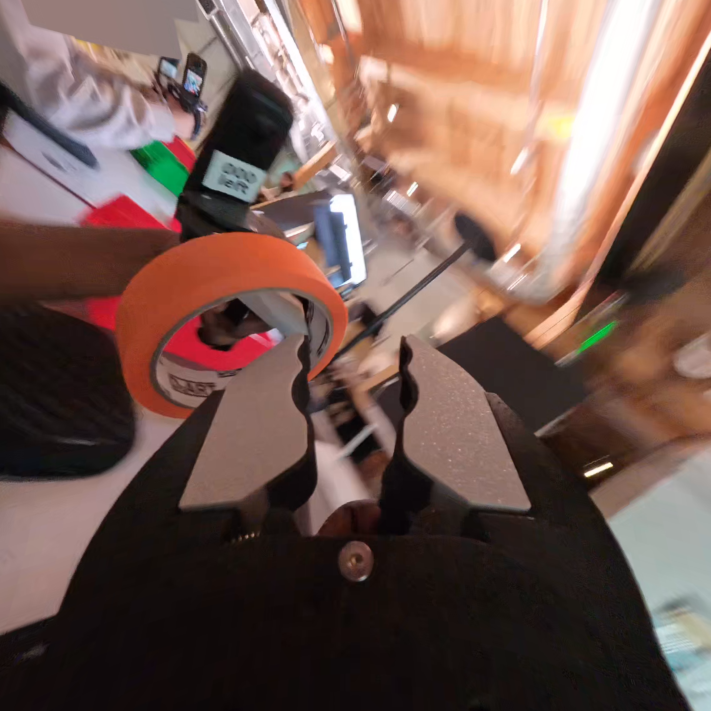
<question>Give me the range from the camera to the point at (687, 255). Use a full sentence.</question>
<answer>As far as I can tell, the point at (687, 255) is 8.2 ft from the camera.</answer>
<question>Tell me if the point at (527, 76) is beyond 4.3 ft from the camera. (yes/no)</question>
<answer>Yes</answer>
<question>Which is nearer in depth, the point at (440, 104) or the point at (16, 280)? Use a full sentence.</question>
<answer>The nearer to the camera, of the point at (440, 104) and the point at (16, 280), is the point at (16, 280).</answer>
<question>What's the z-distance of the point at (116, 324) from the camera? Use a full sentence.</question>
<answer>The camera's distance to the point at (116, 324) comes out to 0.4 ft.</answer>
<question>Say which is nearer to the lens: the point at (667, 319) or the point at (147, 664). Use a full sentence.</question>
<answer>Between the point at (667, 319) and the point at (147, 664), the one more in the foreground is the point at (147, 664).</answer>
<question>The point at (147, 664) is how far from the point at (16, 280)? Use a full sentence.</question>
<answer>The distance from the point at (16, 280) to the point at (147, 664) is 0.9 ft.</answer>
